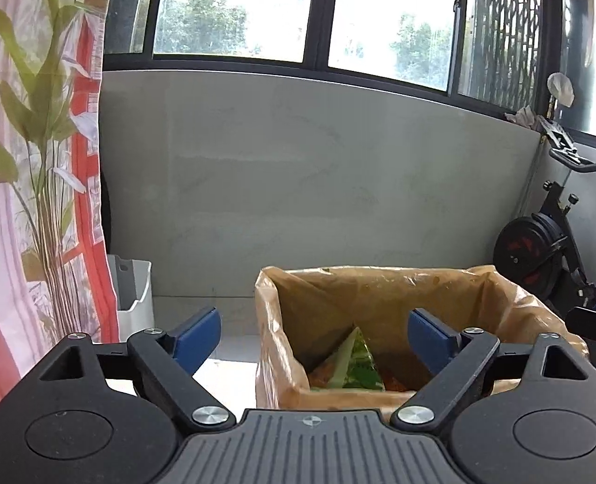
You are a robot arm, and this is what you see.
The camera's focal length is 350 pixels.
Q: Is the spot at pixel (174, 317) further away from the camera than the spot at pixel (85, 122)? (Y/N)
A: Y
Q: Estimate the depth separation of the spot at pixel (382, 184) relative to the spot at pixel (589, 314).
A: I'd say 136.8 centimetres.
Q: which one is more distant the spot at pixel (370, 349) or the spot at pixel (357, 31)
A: The spot at pixel (357, 31).
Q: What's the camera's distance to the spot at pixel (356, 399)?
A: Around 20.0 centimetres.
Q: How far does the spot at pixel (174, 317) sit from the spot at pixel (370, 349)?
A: Estimated: 125.5 centimetres.
